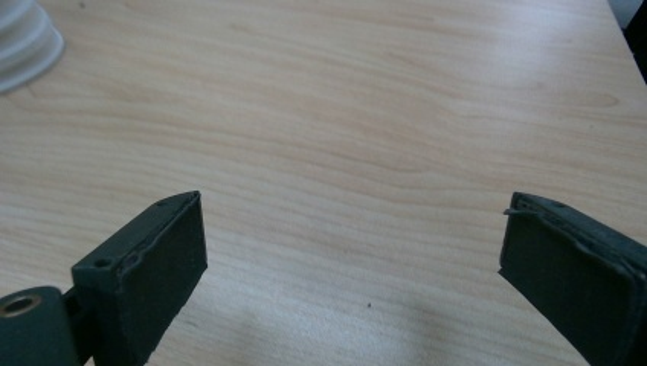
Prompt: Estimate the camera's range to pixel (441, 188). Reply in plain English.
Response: I'd say 15.6 centimetres.

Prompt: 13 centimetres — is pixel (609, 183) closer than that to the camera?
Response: No.

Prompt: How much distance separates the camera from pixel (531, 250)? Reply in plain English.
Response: The camera is 7.8 centimetres from pixel (531, 250).

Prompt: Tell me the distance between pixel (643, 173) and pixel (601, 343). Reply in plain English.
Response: Approximately 15.2 centimetres.

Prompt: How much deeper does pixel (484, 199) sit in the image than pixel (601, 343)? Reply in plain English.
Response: The gap is 9.0 centimetres.

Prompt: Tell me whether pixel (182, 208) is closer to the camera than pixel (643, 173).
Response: Yes.

